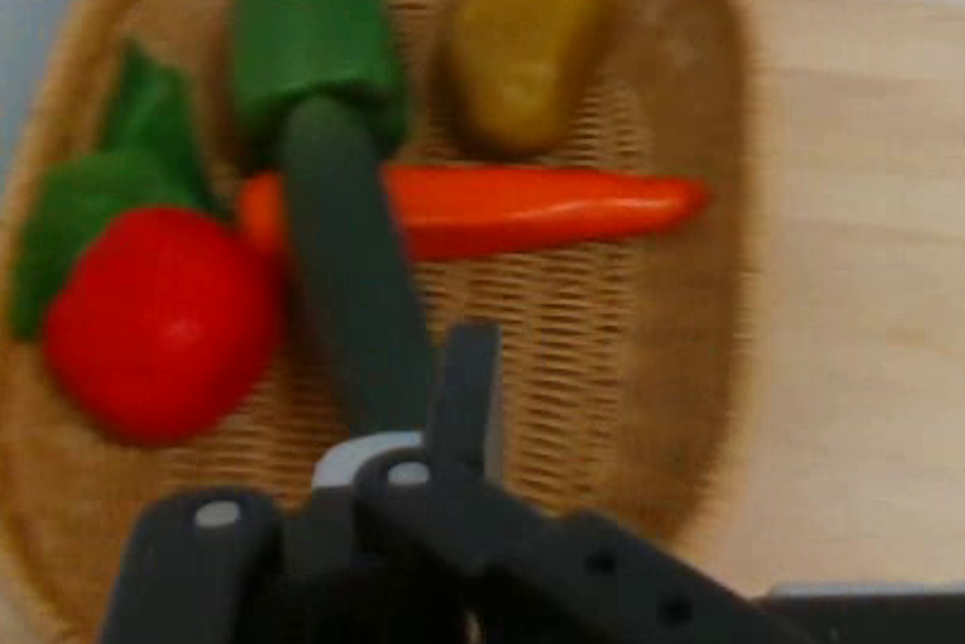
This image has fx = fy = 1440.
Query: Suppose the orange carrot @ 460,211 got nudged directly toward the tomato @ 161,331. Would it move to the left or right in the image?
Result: left
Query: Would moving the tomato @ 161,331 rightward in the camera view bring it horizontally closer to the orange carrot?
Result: yes
